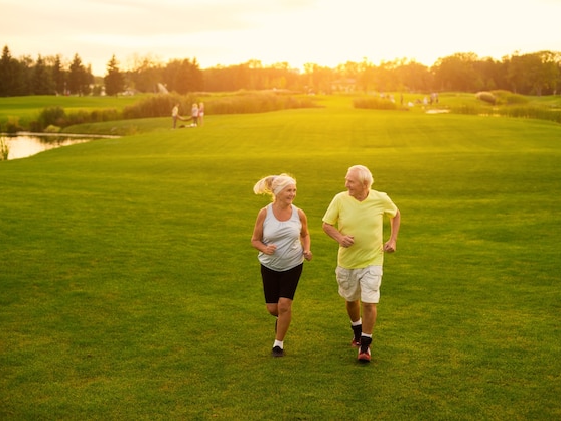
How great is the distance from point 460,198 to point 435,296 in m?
10.9

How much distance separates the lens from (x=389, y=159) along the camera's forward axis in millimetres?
28277

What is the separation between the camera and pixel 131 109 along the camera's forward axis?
7420 centimetres

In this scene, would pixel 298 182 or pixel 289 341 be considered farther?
pixel 298 182

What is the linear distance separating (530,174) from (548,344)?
16.8m

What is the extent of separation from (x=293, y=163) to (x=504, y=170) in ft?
27.9

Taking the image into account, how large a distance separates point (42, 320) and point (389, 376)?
5.29 m

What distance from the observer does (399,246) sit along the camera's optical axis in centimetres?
1519

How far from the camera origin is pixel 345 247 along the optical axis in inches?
320

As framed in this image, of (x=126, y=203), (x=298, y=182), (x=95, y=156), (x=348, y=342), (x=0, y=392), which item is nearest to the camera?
(x=0, y=392)

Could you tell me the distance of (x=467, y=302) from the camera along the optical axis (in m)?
10.7

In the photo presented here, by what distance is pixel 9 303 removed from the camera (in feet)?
34.6

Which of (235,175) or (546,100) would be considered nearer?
(235,175)

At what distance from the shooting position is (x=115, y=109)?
74.6 metres

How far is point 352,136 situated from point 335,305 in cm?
2959

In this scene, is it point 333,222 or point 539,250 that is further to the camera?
point 539,250

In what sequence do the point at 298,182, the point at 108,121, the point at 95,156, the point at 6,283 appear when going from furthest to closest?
the point at 108,121, the point at 95,156, the point at 298,182, the point at 6,283

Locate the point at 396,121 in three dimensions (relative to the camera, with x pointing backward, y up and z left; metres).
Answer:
(-45.48, 6.27, -8.14)

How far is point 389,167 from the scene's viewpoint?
86.1ft

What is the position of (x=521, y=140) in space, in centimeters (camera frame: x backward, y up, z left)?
(-3447, 374, -1287)

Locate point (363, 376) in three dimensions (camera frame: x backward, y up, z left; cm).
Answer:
(-758, -194, -97)

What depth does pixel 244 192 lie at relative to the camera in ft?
73.1

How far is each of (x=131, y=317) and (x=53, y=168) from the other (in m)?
20.1
